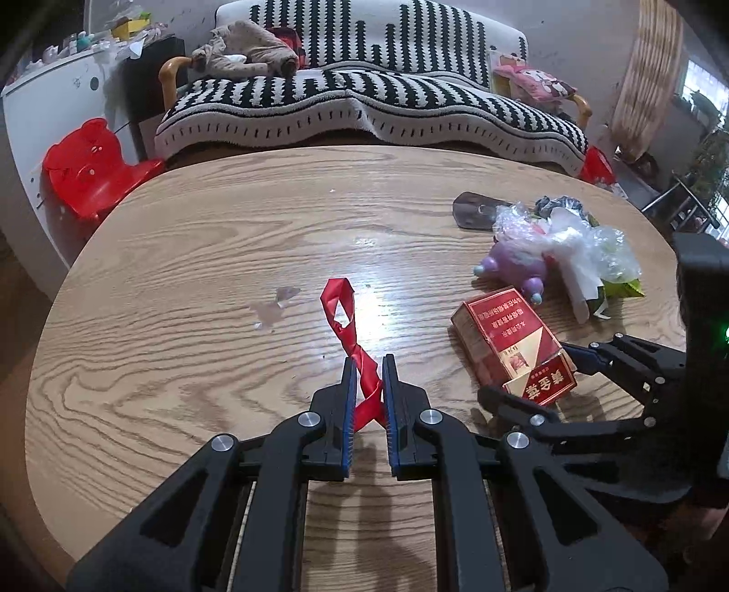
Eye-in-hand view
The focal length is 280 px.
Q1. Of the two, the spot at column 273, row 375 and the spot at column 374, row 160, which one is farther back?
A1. The spot at column 374, row 160, I'd say.

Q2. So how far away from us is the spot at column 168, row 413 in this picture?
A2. Somewhere near 0.136m.

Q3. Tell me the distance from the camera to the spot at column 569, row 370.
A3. It's about 0.143m away.

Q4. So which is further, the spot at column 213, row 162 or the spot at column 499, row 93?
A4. The spot at column 499, row 93 is further.

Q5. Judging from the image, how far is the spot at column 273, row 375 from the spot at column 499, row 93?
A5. ~1.501m

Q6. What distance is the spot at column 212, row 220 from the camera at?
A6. Roughly 0.255m from the viewpoint.

